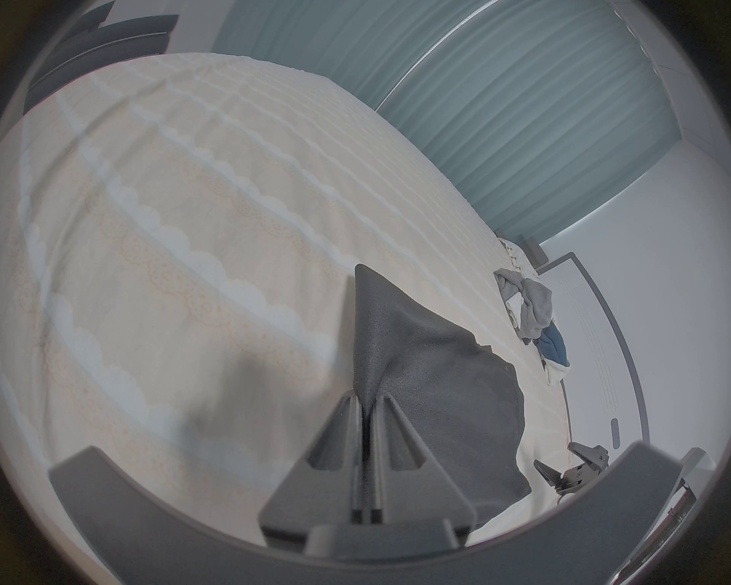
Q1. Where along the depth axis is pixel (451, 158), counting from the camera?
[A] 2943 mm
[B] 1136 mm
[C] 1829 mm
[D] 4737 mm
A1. B

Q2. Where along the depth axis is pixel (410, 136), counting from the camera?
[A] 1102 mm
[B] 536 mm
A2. A

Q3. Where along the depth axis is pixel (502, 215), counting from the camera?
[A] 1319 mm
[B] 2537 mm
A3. A

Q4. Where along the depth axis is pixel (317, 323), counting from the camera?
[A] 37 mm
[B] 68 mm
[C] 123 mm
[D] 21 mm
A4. C

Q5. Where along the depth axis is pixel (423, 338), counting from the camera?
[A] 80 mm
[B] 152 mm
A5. B

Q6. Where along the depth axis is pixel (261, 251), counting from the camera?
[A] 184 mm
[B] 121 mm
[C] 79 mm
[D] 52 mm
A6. B

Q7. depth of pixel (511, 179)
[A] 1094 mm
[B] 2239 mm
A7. A

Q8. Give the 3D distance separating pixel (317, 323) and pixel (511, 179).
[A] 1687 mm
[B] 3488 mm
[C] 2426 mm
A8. A

